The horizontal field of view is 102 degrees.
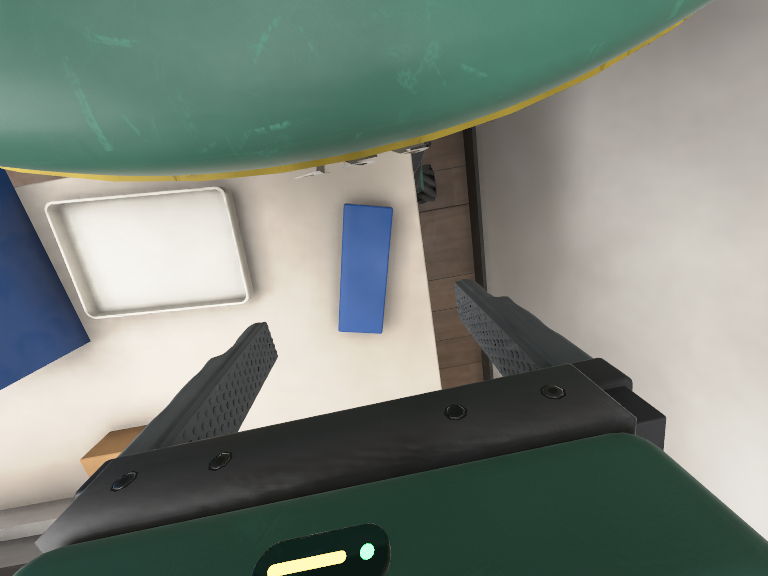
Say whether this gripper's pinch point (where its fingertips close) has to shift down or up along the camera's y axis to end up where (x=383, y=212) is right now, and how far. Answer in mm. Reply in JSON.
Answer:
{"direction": "up", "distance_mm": 95}

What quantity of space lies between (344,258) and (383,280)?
0.156 feet

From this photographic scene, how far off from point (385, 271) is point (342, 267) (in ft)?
0.15

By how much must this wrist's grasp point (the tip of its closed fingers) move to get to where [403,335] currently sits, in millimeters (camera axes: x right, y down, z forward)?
(35, 38, 191)

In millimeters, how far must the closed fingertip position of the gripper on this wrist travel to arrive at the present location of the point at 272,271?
197

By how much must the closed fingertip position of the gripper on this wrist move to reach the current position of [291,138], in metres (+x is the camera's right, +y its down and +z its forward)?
(-0.016, -0.064, -0.090)

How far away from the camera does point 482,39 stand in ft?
0.28

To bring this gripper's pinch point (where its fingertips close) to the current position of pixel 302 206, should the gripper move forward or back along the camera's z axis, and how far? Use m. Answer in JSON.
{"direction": "forward", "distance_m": 0.141}

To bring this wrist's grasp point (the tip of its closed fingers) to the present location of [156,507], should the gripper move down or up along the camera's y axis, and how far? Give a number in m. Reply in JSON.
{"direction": "down", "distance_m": 0.022}

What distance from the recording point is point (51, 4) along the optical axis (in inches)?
2.91

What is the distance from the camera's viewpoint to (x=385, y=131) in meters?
0.10

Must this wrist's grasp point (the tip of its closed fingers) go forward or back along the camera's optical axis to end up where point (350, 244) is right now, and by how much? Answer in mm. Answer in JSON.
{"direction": "forward", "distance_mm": 137}

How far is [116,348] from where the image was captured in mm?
359

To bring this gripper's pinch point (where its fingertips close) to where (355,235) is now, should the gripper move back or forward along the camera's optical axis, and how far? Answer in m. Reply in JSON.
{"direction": "forward", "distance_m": 0.135}

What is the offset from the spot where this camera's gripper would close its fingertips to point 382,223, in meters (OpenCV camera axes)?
(0.010, -0.085, 0.133)

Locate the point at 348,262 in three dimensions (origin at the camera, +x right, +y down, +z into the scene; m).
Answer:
(-0.037, -0.027, 0.327)

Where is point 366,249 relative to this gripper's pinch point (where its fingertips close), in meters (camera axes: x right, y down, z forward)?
(-0.007, -0.059, 0.140)

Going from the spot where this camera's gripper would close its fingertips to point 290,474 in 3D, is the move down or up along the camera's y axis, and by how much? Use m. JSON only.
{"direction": "down", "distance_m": 0.016}

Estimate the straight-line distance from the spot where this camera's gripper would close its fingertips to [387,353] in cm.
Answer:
20.6

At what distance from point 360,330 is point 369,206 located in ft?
0.45
